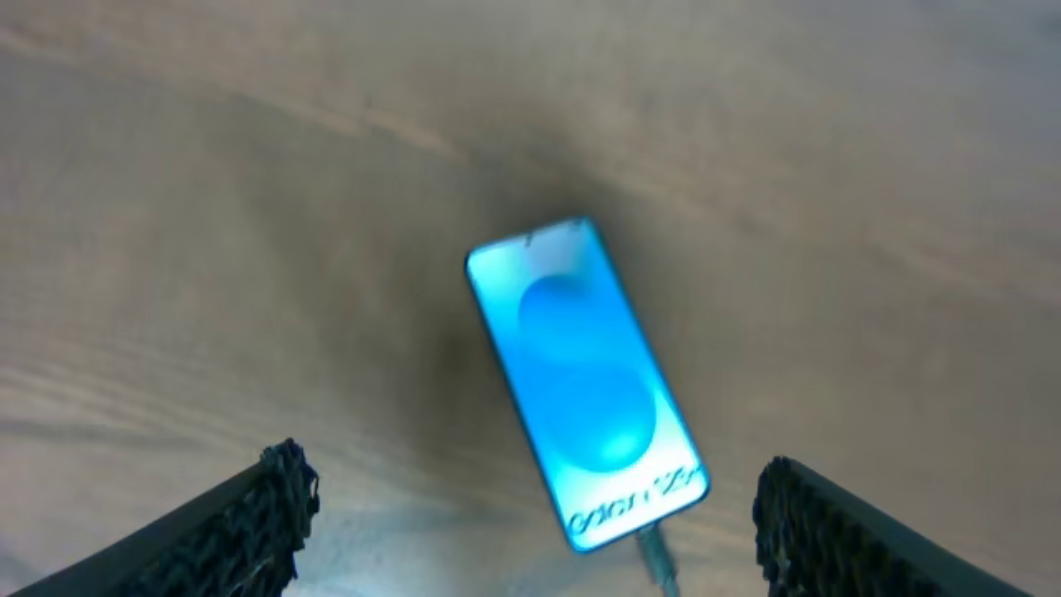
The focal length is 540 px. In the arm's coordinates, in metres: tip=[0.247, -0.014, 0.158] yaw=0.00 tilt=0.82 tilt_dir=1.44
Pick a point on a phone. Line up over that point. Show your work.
Phone: pixel (624, 471)
Going straight down, the gripper lands at: (480, 494)
Error right in the picture ~ 0.067 m
Error up in the picture ~ 0.010 m
Picture right, in the arm's axes = (cos(yaw), sin(yaw)) = (cos(0.00), sin(0.00)) = (1.000, 0.000)
Picture up, in the arm's axes = (-sin(yaw), cos(yaw)) = (0.000, 1.000)
Move = error right * picture right + error up * picture up = 0.067 * (1.000, 0.000) + 0.010 * (0.000, 1.000) = (0.067, 0.010) m
Goal = tip + move = (0.247, -0.014) + (0.067, 0.010) = (0.314, -0.004) m
Distance to move = sqrt(0.067**2 + 0.010**2) = 0.068 m
Lined up before moving (within 0.02 m)? 0.068 >= 0.02, so no
